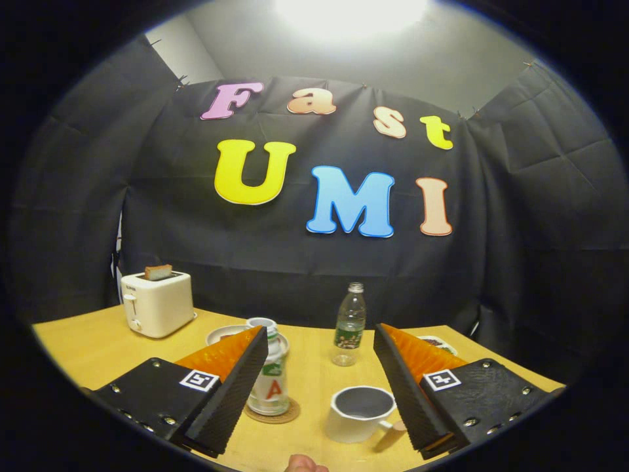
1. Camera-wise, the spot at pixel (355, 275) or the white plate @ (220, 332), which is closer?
The white plate @ (220, 332)
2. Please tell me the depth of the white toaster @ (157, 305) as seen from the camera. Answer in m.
0.366 metres
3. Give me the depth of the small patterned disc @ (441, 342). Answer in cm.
48.0 centimetres
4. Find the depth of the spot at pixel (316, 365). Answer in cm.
39.5 centimetres
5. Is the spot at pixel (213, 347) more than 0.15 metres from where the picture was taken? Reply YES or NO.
NO
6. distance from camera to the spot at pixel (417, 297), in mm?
802 millimetres
